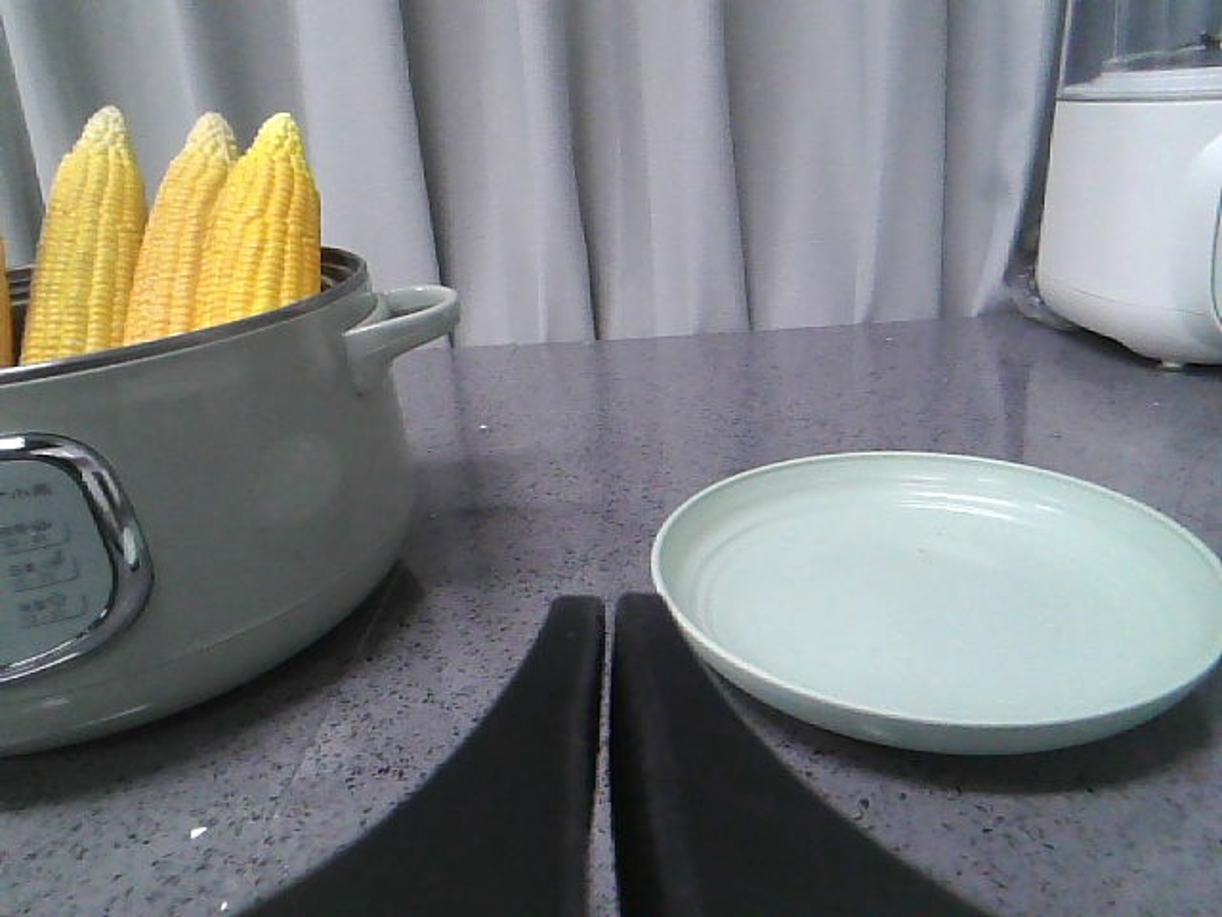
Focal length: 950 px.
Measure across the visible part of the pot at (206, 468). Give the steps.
True span ≈ 11.8 cm
Edges: (159, 340), (278, 659)
Span in the image = √((278 − 159)² + (659 − 340)²) = 340 px
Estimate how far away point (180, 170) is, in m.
0.44
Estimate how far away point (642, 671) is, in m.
0.10
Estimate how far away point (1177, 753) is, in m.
0.29
